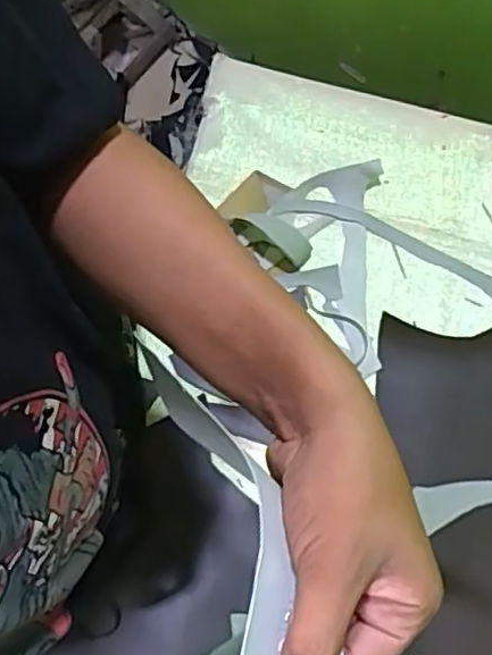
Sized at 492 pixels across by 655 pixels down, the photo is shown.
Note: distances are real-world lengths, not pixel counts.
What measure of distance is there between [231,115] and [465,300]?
343mm

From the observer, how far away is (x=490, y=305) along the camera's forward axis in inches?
30.22

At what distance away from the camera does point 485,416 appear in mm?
715

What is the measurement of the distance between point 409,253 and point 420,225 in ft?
0.125

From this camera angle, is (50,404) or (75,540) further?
(75,540)

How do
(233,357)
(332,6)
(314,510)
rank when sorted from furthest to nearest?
(332,6) > (233,357) > (314,510)

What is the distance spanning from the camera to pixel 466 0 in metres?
0.983

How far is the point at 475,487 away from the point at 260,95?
506mm

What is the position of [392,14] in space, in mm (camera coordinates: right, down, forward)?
(247, -528, 1130)

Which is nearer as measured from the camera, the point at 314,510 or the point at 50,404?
the point at 314,510

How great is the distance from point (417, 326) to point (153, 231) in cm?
44.2

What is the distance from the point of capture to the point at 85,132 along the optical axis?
14.89 inches

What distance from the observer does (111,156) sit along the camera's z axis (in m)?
0.399

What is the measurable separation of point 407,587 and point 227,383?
12.6 cm

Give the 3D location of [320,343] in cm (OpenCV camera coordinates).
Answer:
(3.6, 0.7, 34.3)

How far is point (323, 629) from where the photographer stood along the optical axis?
294mm

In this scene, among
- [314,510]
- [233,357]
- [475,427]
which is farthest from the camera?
[475,427]

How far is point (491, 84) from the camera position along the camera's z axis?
1092 millimetres

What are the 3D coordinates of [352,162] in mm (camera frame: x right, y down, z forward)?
(123, -190, 787)

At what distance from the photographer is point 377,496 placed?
310 mm

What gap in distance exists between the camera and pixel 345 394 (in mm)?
326

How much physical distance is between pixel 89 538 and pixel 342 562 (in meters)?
0.213
